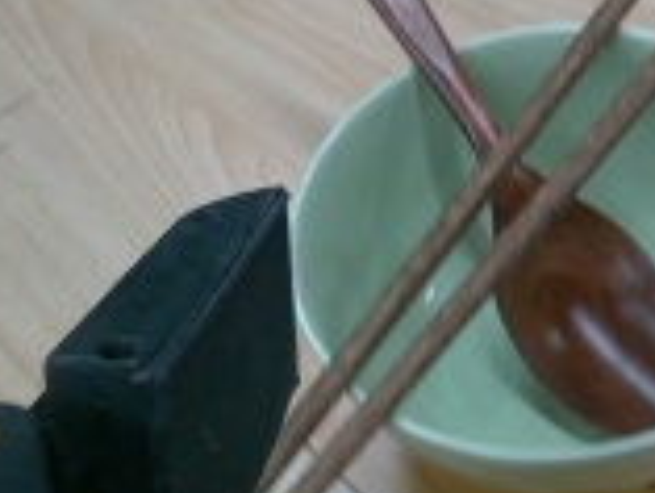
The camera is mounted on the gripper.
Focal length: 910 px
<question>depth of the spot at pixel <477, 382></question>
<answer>24.7 cm.</answer>
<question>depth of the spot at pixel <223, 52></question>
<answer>37.6 cm.</answer>
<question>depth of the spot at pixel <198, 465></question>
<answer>7.6 cm.</answer>
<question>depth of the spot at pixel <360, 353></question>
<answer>18.9 cm.</answer>
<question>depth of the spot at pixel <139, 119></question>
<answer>36.3 cm.</answer>
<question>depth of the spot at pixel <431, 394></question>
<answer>24.1 cm.</answer>
